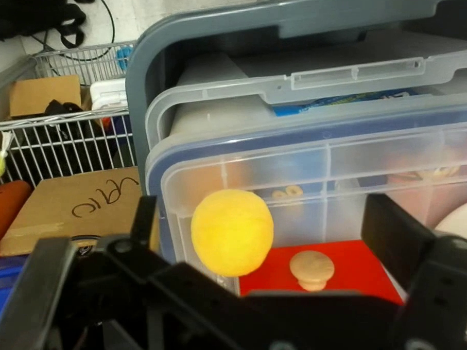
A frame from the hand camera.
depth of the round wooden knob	299 millimeters
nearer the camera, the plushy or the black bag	the plushy
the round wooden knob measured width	35 millimeters
